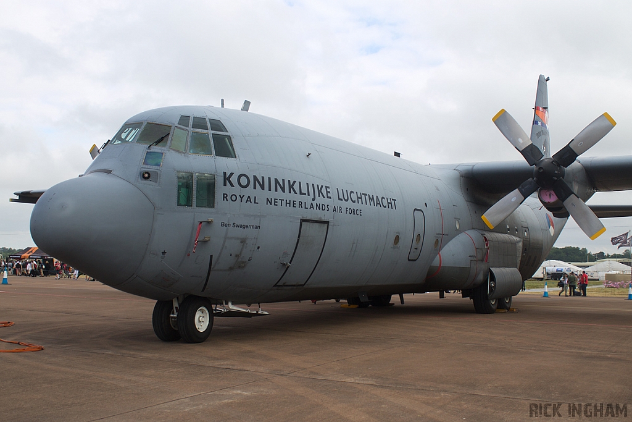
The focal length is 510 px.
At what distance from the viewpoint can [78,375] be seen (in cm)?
636

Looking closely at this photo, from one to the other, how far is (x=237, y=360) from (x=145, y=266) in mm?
1966

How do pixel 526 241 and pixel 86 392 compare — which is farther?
pixel 526 241

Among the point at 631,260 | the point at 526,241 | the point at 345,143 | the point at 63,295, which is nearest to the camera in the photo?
the point at 345,143

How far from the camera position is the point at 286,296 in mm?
9914

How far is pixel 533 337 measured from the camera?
401 inches

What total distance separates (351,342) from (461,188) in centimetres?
846

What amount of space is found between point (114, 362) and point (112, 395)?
1904 millimetres

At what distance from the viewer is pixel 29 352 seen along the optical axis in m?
7.96

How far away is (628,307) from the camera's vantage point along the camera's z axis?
763 inches

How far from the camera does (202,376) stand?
631 centimetres

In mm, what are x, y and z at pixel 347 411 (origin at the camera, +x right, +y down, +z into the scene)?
(305, 1925, 4902)

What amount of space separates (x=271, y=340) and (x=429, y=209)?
6221 millimetres

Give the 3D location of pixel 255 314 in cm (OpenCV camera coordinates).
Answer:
(-110, 190, 938)

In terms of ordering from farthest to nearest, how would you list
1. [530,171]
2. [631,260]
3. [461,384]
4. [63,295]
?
[631,260] → [63,295] → [530,171] → [461,384]

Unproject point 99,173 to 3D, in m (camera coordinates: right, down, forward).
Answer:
(-3.36, -0.57, 7.90)

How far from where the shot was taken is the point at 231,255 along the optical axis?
8406 mm

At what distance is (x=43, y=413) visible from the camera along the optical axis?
15.5 ft

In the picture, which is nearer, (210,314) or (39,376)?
(39,376)

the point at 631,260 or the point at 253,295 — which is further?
the point at 631,260

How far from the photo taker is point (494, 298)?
15.4 m

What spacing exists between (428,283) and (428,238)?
1.56 metres

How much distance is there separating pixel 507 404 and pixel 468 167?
12009 millimetres
